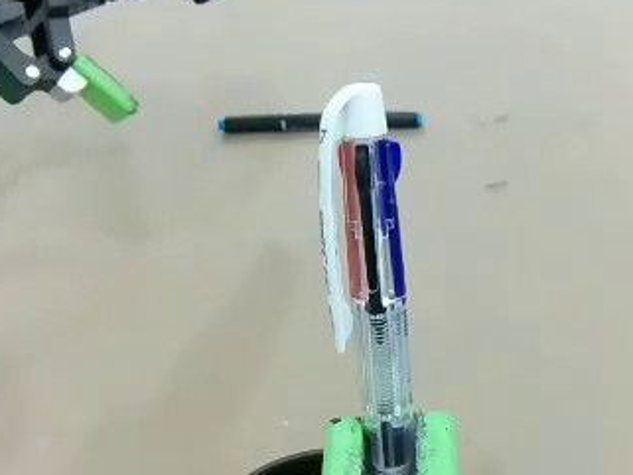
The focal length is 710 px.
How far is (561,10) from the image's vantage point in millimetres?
478

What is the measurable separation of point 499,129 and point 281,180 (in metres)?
0.131

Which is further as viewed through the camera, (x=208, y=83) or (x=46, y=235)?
(x=208, y=83)

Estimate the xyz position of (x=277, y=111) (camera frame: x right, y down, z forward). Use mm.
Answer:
(-26, -83, 464)

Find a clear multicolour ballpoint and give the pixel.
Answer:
(367, 239)

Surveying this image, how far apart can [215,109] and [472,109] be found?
17.3cm

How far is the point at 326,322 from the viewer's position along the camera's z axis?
0.342 m

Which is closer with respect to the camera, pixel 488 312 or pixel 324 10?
pixel 488 312

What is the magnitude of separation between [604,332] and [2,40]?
298mm

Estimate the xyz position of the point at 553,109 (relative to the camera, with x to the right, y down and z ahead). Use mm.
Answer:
(140, -79, 409)

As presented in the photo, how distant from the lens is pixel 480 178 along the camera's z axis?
383 millimetres

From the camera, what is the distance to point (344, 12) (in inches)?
20.97

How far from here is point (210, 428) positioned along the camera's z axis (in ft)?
1.041

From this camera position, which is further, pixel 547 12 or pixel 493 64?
pixel 547 12

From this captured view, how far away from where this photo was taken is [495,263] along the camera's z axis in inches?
13.46

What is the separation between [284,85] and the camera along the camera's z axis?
48.2cm

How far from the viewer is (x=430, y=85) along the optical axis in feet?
1.469
